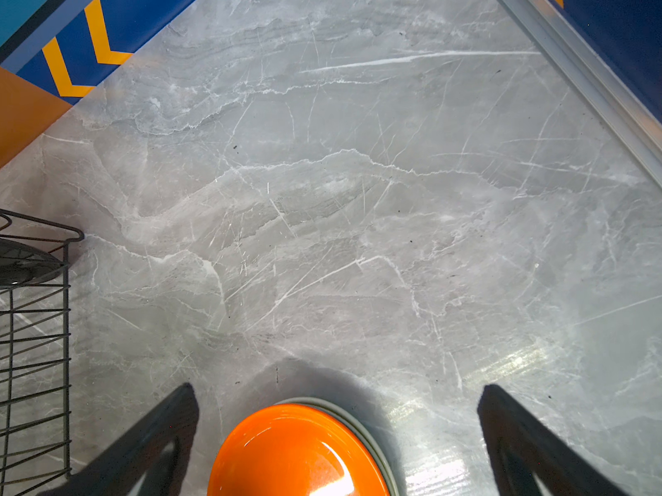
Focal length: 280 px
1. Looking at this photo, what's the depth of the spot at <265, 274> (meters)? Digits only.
0.291
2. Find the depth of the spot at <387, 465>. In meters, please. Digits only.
0.216
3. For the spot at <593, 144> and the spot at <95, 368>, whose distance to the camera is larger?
spot at <95, 368>
